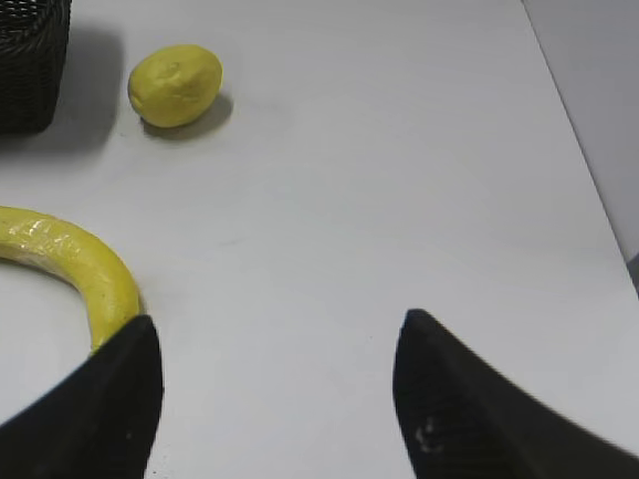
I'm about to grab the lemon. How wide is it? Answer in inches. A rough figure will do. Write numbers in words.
Three inches.
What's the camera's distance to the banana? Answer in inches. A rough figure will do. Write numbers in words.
Fifteen inches.
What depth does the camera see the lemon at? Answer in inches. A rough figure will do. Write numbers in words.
Eighteen inches.
